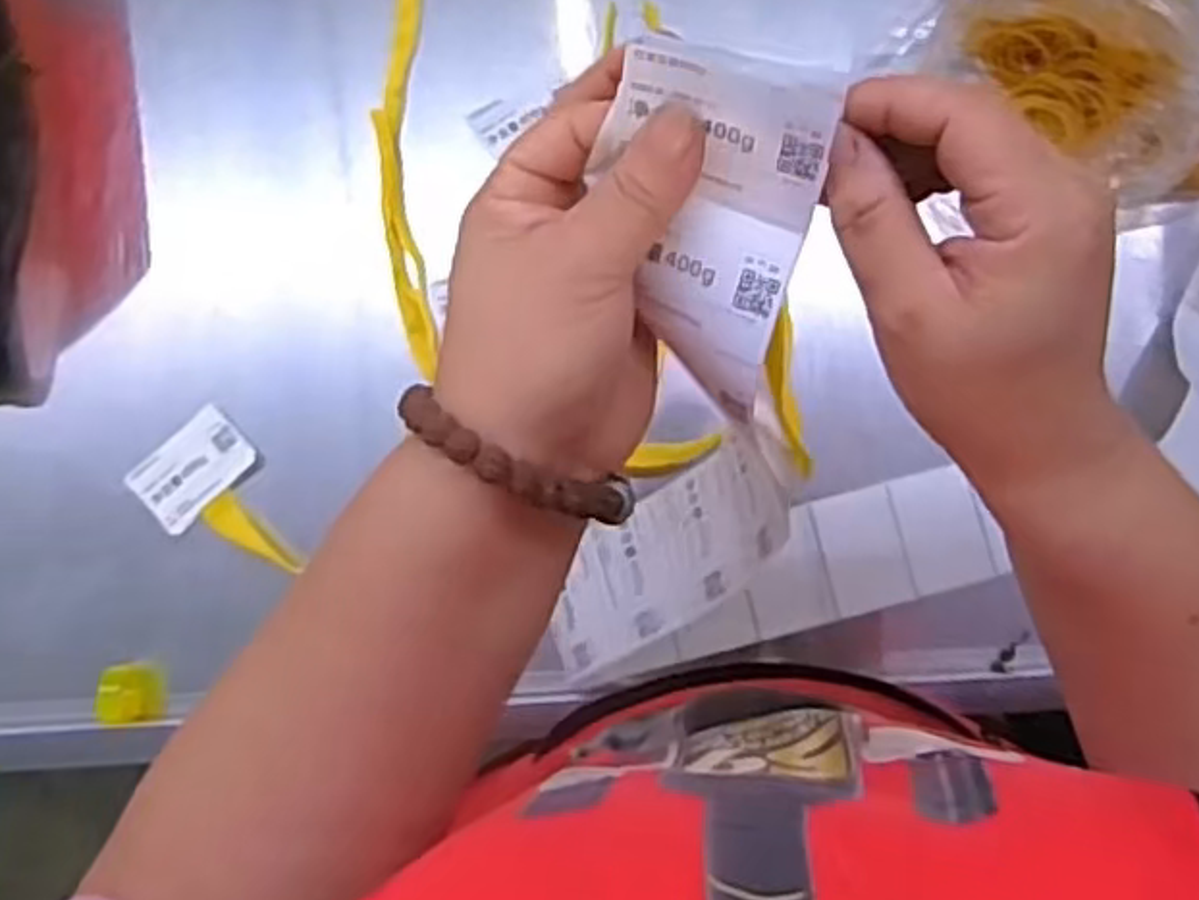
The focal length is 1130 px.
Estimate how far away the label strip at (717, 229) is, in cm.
32.5
